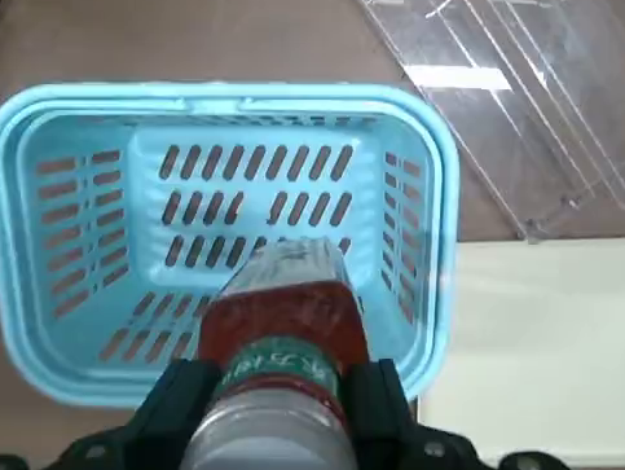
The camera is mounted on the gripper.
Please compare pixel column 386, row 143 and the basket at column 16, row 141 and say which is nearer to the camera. basket at column 16, row 141
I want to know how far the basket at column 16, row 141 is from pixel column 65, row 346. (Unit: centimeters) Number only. 16.2
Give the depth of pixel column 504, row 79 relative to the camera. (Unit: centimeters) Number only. 47.8
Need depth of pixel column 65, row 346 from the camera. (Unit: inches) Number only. 15.6
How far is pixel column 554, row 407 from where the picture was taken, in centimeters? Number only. 55.8
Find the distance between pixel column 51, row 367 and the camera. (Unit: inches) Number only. 14.8
